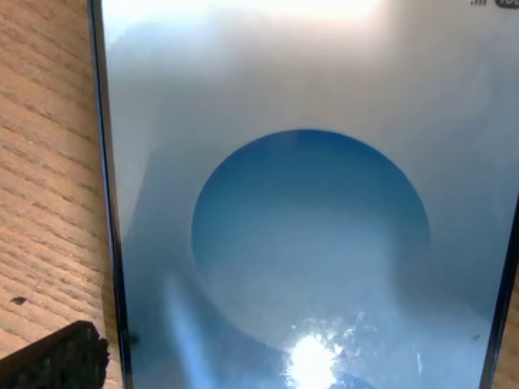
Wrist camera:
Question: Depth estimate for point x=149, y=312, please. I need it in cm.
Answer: About 10.2 cm.

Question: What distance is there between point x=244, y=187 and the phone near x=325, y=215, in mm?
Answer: That's roughly 16 mm.

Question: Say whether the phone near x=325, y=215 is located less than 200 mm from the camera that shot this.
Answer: Yes

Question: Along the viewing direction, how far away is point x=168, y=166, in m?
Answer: Point x=168, y=166 sits about 0.090 m away.

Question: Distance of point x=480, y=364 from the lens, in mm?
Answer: Maybe 92 mm.

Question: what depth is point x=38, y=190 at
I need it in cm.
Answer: 10.2 cm.

